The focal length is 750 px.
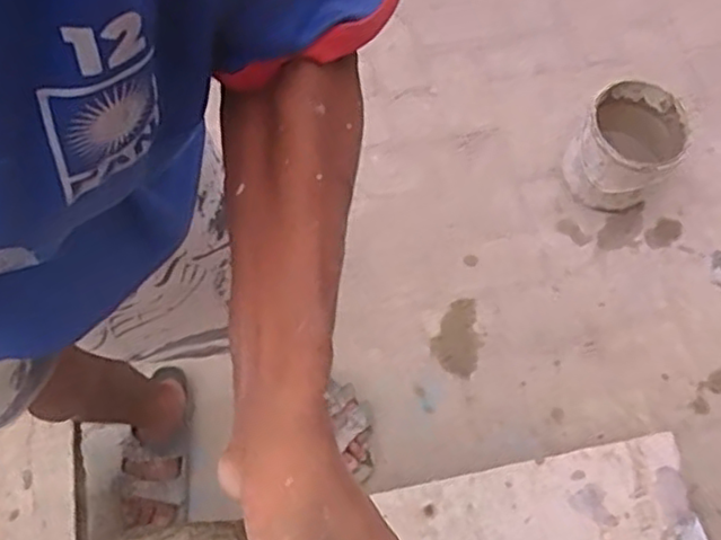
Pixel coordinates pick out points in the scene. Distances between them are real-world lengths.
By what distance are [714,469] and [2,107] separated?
47.53 inches

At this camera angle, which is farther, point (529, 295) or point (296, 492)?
point (529, 295)

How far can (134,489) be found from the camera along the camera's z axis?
1.171 metres

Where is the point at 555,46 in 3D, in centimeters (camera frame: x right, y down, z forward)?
(37.8, -43.2, 142.8)

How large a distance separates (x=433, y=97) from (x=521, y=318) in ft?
1.471

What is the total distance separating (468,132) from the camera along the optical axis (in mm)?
1397

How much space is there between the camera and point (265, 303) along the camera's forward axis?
37.0 centimetres

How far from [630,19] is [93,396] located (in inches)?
48.64

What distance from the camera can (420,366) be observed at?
126.6 cm

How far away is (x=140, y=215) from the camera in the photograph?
54.8cm

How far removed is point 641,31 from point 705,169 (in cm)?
32.1

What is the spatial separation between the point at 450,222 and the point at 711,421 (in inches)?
21.50

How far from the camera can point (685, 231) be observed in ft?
4.391

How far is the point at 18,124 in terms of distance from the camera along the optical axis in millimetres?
295

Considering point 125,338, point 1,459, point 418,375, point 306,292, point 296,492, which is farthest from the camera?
point 418,375

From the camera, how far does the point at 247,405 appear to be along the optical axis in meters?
0.358

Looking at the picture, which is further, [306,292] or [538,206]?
[538,206]

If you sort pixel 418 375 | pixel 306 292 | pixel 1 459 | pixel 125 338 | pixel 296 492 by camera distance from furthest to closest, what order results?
pixel 418 375 → pixel 1 459 → pixel 125 338 → pixel 306 292 → pixel 296 492

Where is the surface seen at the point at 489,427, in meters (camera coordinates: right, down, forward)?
(0.210, 0.256, 1.226)

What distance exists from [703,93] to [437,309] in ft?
2.398

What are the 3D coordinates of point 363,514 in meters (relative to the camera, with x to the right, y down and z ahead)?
(0.002, 0.112, 0.350)

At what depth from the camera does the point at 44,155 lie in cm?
31.7
